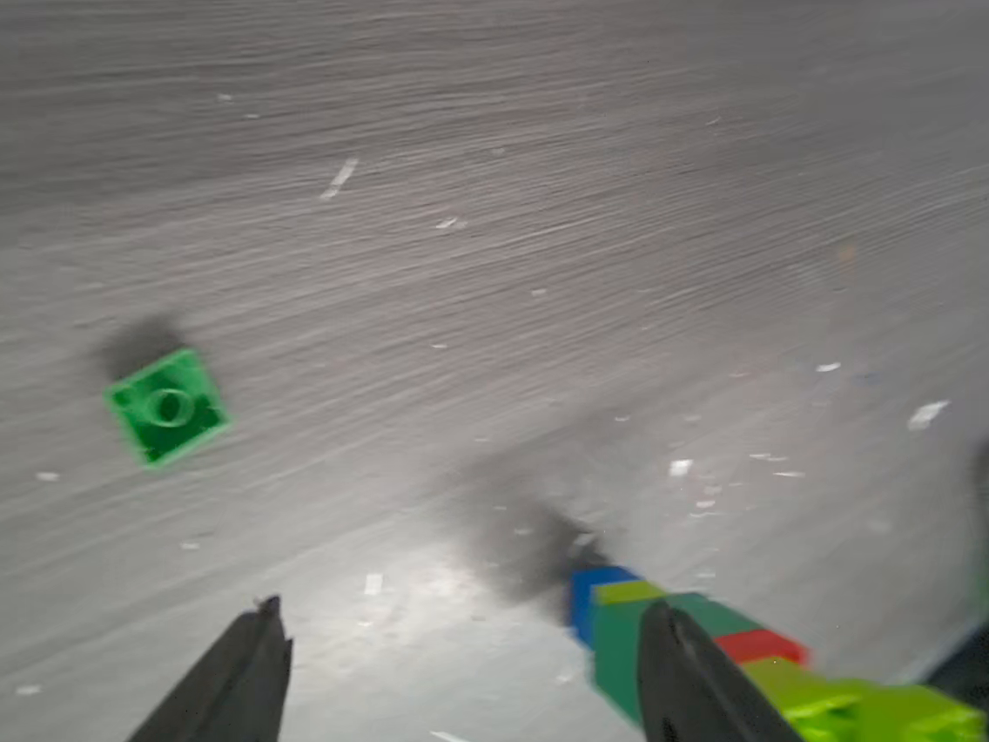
Input: Does reaching the dark green square brick @ <166, 403> mean moving the hand left or right?
Output: left
Input: How much reach is still needed along the approach axis to get level with the dark green square brick @ <166, 403>, in centimetres? No need to be exact. Number only.
Output: 12
